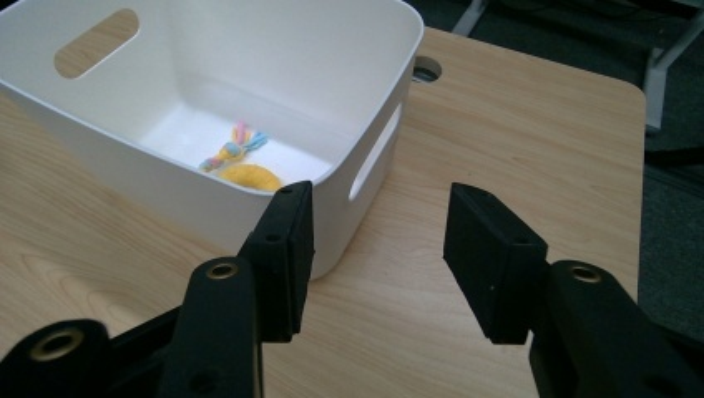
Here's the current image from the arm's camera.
By what amount is point column 213, row 95 deeper than point column 294, row 57? A rough figure will do. Say it as you would aloud.
Answer:
fifty-seven millimetres
What's the camera depth reading for point column 90, row 201? A rough figure will do. Say it as you would aloud.
Answer:
three hundred thirty-two millimetres
Please determine how far apart point column 213, row 95 and point column 294, row 57 are. A rough figure will do. Say it as you would aloud.
Answer:
one hundred fifteen millimetres
